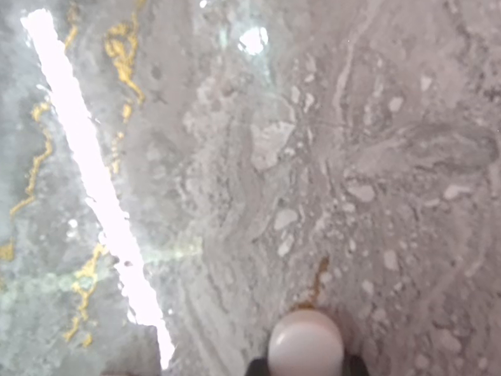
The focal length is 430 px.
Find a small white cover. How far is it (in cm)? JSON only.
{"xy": [304, 361], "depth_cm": 8.9}
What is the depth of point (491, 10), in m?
0.08
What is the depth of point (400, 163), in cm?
8.7
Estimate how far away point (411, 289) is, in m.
0.09
